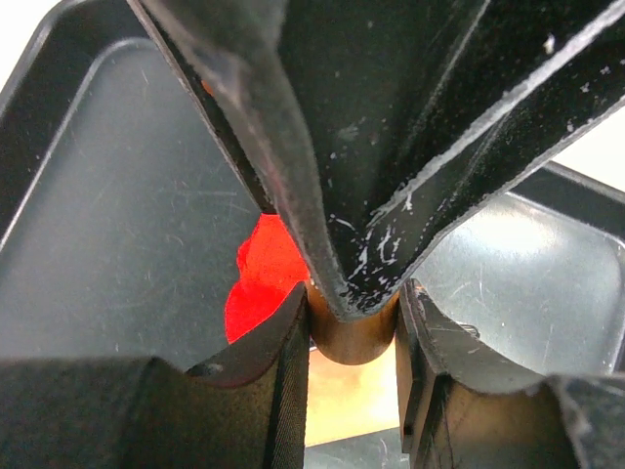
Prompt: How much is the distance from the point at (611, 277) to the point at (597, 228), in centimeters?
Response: Roughly 2.8 centimeters.

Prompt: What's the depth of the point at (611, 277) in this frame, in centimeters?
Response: Maybe 21.1 centimeters.

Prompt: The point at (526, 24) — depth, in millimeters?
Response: That's 47 millimeters.

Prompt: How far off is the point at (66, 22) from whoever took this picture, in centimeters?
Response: Maybe 21.3 centimeters.

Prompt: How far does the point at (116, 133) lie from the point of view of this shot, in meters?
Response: That's 0.227 meters.

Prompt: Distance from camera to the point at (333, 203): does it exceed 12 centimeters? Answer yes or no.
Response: No

